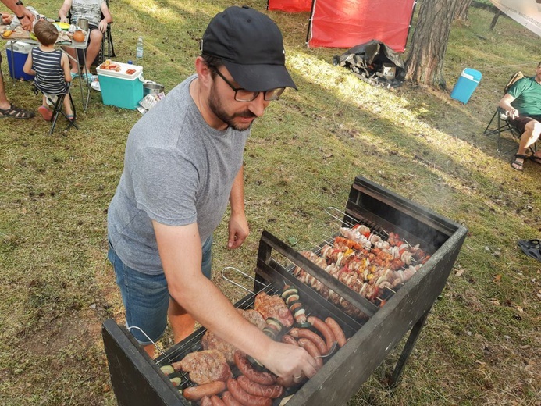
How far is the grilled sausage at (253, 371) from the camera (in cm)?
216.8
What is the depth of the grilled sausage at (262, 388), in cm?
209.2
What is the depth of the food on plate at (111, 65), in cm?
681.6
